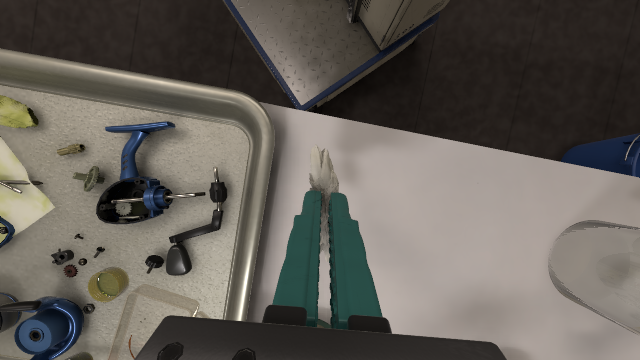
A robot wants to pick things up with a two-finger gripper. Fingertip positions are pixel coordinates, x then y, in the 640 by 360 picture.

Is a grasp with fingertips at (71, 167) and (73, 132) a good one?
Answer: Yes

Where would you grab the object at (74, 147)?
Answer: [[53, 150], [96, 150]]

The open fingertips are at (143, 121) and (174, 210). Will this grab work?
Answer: Yes

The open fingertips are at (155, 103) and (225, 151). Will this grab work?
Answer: No

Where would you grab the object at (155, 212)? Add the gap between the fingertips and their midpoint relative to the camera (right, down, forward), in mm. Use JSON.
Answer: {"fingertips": [[113, 167], [183, 213]], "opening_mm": 80, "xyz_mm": [-167, 10, 228]}

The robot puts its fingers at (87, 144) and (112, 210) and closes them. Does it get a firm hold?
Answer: No

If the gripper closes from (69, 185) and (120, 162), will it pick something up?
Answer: Yes

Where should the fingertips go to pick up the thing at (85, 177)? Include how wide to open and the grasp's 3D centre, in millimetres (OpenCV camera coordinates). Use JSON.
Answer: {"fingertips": [[79, 204], [118, 154]], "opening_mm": 62, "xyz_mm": [-215, -1, 228]}

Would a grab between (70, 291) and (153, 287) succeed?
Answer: No

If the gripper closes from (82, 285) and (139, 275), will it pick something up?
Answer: Yes

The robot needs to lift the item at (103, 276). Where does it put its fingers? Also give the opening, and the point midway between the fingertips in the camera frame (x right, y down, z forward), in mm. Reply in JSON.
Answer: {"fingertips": [[112, 307], [115, 256]], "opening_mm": 53, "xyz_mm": [-206, 102, 235]}

